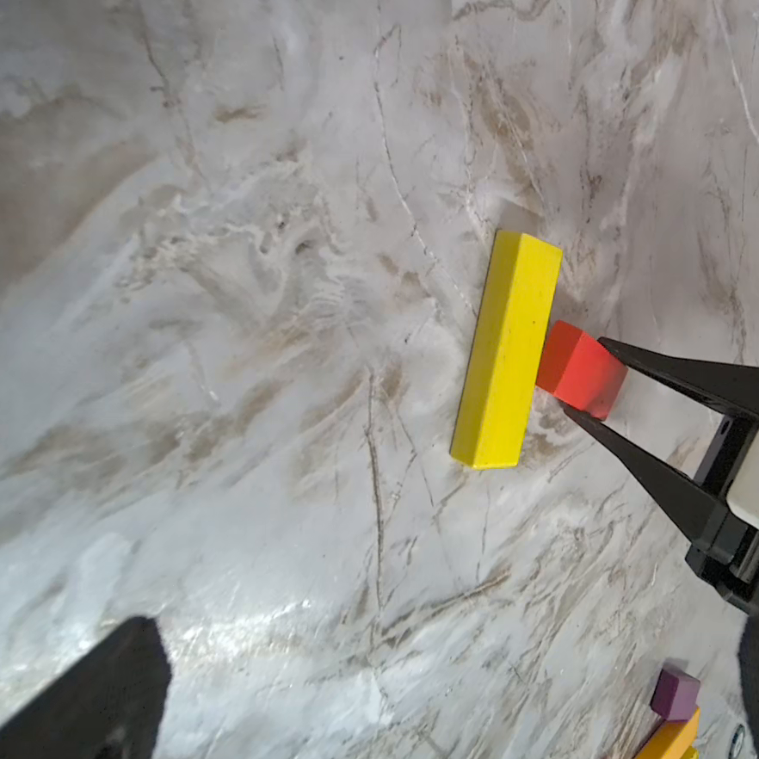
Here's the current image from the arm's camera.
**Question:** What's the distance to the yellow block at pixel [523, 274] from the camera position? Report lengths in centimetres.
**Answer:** 23.1 cm

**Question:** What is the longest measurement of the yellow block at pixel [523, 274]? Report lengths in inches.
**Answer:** 3.5 in

